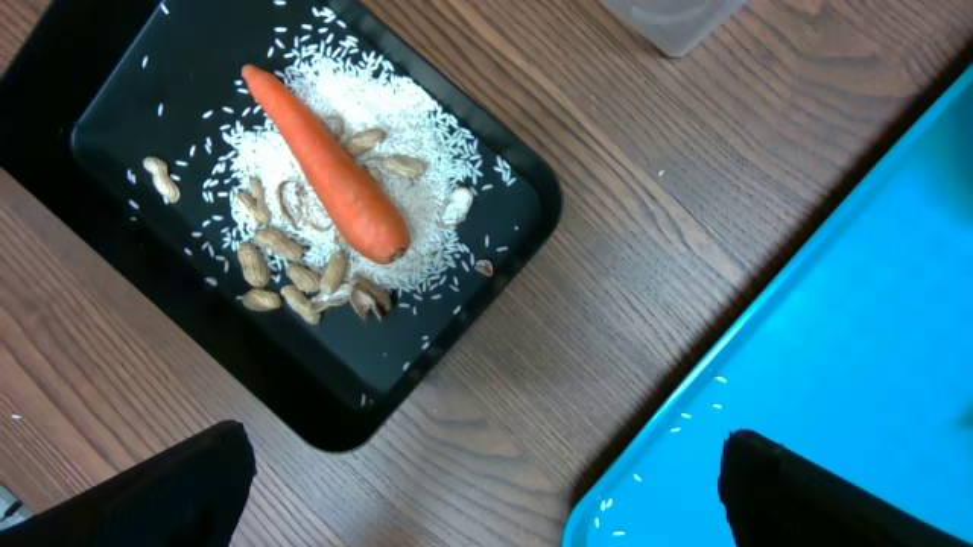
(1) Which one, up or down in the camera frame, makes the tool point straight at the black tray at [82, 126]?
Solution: Up
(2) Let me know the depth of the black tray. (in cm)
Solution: Roughly 28.8 centimeters
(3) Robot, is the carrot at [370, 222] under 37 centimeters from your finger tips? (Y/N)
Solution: Y
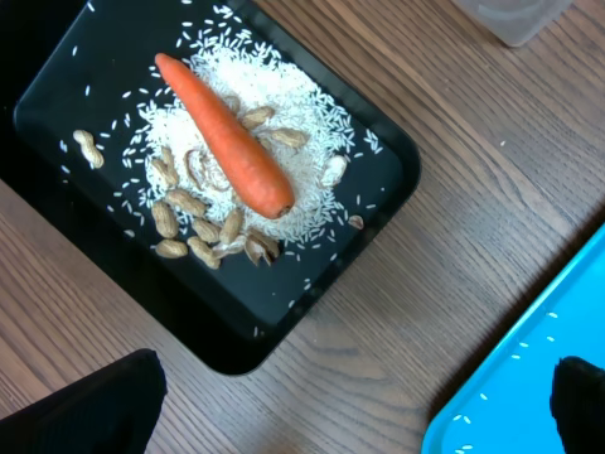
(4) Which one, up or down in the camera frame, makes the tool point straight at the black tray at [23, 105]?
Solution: Up
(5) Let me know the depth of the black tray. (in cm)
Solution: Roughly 28.8 centimeters
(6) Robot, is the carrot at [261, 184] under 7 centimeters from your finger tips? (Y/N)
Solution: N
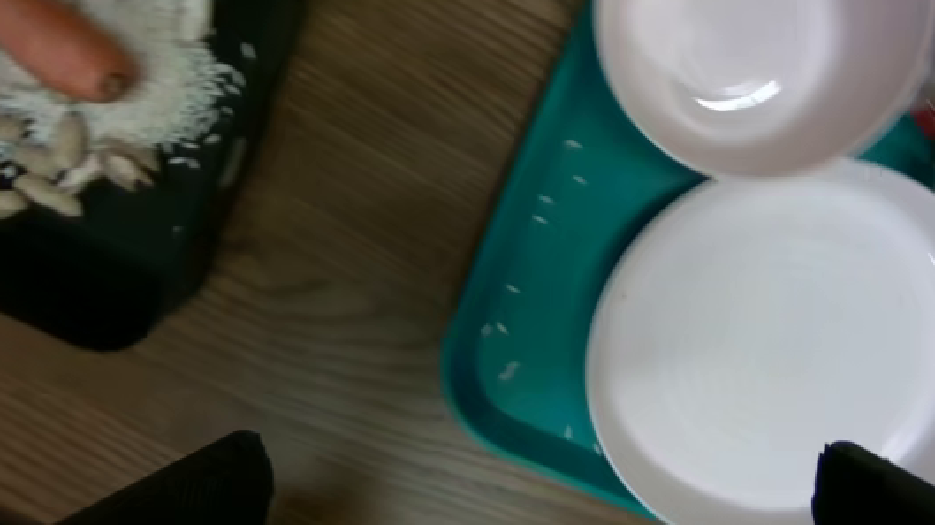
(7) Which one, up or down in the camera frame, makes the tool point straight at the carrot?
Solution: Up
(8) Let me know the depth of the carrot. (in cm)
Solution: Roughly 21.2 centimeters
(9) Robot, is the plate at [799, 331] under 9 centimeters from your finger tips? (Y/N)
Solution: N
